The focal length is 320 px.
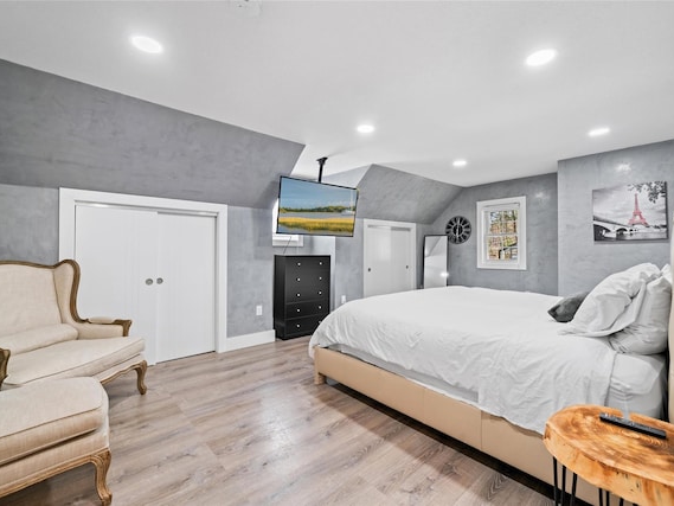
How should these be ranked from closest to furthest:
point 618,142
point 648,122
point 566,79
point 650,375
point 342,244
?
point 650,375, point 566,79, point 648,122, point 618,142, point 342,244

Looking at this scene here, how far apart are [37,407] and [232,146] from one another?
2.71 m

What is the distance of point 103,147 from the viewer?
2.98 meters

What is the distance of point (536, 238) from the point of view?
5.12m

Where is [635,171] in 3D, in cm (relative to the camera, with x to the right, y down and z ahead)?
(345, -94, 358)

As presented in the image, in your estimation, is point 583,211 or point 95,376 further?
point 583,211

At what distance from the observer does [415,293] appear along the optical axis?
361 centimetres

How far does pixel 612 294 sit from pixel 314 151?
3281mm

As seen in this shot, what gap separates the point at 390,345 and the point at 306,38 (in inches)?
82.2

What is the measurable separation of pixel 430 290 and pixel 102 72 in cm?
361

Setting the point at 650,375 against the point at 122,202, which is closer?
the point at 650,375

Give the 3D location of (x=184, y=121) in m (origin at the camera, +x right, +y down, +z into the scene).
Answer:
(-1.42, -1.23, 3.06)

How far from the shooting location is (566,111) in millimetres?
2757

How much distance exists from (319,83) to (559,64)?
161cm

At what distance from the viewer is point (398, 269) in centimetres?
628

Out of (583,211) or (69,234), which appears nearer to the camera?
(69,234)

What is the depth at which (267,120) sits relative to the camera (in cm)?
308

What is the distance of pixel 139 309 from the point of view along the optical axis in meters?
3.65

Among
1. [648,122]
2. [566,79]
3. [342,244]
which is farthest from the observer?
[342,244]

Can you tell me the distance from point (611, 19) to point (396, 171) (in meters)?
3.34

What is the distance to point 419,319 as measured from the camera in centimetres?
238

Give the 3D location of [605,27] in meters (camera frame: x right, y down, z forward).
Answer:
(1.46, -1.22, 1.68)

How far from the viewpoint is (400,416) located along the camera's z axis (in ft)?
8.22
